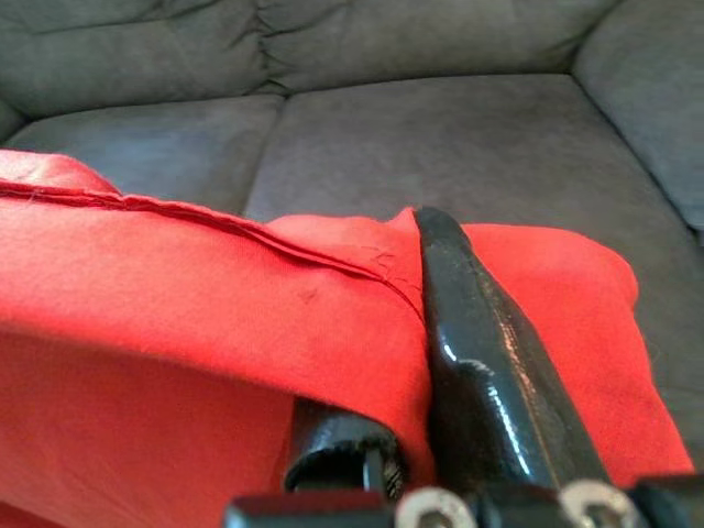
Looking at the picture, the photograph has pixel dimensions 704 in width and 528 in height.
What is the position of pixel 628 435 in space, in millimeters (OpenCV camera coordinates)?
(46, 29, 73)

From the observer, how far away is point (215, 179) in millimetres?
573

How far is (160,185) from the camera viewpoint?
0.56 meters

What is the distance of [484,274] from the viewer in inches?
2.65

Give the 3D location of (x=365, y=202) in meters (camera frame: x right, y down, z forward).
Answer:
(0.016, -0.058, 0.485)

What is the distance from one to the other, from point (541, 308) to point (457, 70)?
2.204ft

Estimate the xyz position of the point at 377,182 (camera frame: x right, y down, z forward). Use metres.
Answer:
(0.030, -0.084, 0.504)

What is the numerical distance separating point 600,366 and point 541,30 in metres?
0.70

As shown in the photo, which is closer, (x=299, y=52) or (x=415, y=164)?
(x=415, y=164)

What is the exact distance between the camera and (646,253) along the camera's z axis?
409 millimetres

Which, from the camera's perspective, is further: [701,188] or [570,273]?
[701,188]

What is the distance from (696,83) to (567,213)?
20.6cm

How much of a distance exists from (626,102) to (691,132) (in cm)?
10.5

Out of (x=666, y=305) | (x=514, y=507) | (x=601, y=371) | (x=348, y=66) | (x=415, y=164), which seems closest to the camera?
(x=514, y=507)

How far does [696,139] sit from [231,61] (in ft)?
2.12

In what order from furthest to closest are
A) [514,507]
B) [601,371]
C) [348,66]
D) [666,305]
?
[348,66] → [666,305] → [601,371] → [514,507]

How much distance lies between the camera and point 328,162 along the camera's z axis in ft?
1.81

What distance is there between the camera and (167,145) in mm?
635

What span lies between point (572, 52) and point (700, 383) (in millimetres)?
501

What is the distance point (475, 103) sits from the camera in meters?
0.60

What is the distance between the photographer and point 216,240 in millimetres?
65

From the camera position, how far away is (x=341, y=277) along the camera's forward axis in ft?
0.21

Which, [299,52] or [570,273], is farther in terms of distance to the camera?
[299,52]
